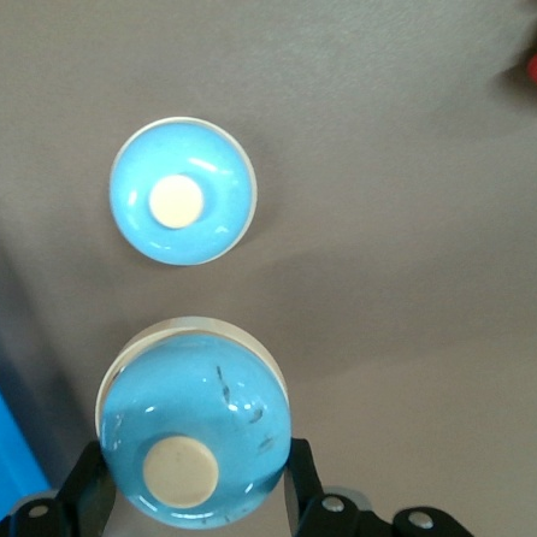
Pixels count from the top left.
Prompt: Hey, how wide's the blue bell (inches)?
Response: 2.1

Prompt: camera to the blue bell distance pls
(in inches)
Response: 4.7

